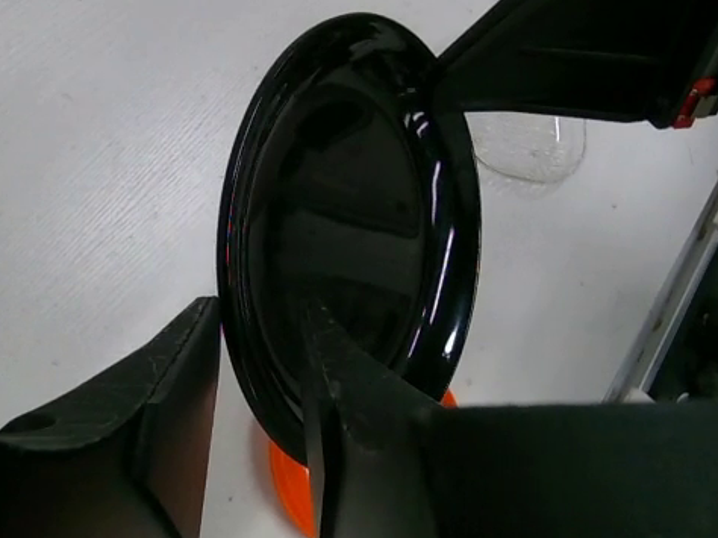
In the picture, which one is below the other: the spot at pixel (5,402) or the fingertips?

The spot at pixel (5,402)

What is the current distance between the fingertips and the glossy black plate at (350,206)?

Approx. 7 cm

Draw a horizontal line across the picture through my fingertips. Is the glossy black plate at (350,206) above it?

Yes

